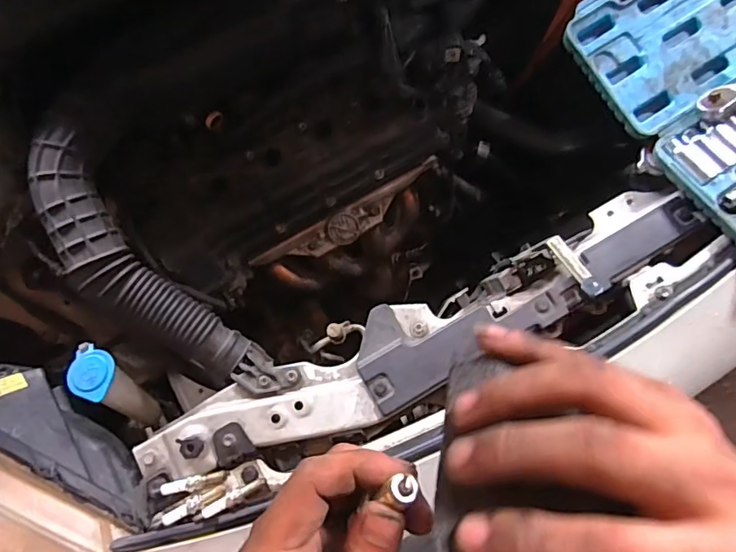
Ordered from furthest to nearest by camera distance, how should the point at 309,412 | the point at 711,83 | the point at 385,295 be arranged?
the point at 385,295 → the point at 711,83 → the point at 309,412

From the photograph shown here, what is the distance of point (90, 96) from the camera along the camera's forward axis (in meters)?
0.622

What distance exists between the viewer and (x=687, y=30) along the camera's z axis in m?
0.639

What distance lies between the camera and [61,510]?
0.530m

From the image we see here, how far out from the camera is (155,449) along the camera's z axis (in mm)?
564

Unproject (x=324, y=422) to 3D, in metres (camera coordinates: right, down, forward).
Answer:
(-0.049, 0.164, 0.570)

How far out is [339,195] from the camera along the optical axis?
0.741 metres

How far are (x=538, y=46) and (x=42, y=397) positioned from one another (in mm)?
841

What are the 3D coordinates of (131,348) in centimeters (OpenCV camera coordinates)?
(-36.0, 11.1, 77.8)

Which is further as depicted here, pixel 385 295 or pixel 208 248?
pixel 385 295

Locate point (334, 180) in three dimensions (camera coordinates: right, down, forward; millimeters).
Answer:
(-48, -136, 725)

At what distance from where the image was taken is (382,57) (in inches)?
26.43

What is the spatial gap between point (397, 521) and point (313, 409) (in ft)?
1.278

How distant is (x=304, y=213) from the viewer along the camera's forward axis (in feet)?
2.399

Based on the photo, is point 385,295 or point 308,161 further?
point 385,295

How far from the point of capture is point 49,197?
58.0 cm

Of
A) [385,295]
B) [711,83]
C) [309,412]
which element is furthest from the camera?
[385,295]

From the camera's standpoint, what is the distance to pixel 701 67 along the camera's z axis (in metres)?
0.629

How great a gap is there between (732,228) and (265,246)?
578 mm

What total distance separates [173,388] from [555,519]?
754mm

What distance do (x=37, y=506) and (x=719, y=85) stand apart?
90.6cm

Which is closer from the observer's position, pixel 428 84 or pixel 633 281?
pixel 633 281

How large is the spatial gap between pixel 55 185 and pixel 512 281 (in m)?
0.537
